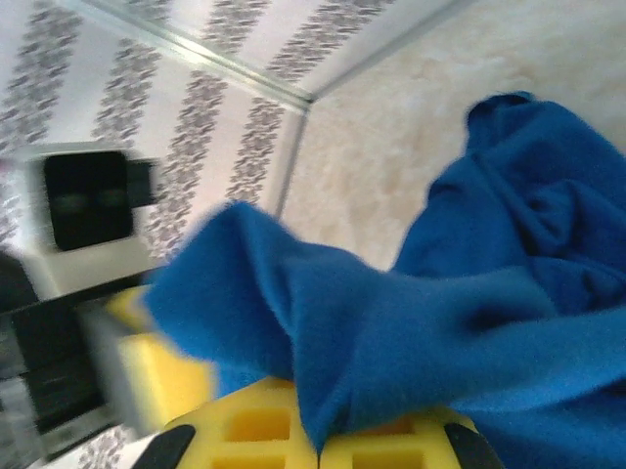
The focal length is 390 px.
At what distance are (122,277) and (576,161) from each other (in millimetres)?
286

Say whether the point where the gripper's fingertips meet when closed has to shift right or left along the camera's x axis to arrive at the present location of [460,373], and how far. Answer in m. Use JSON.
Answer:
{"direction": "right", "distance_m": 0.025}

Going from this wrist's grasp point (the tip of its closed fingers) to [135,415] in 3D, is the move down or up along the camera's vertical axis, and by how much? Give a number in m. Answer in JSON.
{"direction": "down", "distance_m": 0.030}

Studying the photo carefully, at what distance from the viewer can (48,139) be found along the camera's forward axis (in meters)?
0.667

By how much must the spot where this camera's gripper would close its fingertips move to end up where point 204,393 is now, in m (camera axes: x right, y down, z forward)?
(-0.036, 0.016, 0.033)

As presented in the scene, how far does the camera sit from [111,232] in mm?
175

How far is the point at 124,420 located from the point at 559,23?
0.410 metres

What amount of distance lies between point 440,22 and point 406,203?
23.6cm

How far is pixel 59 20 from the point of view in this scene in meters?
0.664

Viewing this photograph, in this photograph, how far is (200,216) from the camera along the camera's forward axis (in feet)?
2.593

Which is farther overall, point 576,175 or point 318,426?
point 576,175

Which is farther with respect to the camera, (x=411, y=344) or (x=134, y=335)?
(x=134, y=335)

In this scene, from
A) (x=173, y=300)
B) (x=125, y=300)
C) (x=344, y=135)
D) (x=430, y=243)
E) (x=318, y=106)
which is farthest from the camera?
(x=318, y=106)

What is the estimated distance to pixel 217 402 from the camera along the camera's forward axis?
2.82 inches

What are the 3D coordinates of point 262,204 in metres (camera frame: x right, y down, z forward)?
(-0.111, -0.075, 0.846)

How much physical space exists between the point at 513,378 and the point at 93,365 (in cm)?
16.3

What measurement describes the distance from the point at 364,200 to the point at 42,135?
0.575 metres

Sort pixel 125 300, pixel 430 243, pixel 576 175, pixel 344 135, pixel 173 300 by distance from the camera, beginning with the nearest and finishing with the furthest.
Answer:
1. pixel 173 300
2. pixel 125 300
3. pixel 576 175
4. pixel 430 243
5. pixel 344 135

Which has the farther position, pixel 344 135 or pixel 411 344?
pixel 344 135

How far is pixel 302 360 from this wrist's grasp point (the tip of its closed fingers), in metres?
0.030

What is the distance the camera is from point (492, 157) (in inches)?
11.67

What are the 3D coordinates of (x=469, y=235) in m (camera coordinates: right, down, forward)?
(0.117, -0.002, 0.287)

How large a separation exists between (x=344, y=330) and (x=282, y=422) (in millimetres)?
20

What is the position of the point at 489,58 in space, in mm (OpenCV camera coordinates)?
(174, -179, 377)

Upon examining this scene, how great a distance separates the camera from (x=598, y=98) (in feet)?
0.890

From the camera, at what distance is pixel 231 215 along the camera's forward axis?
0.087 metres

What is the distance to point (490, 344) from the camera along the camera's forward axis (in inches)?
2.93
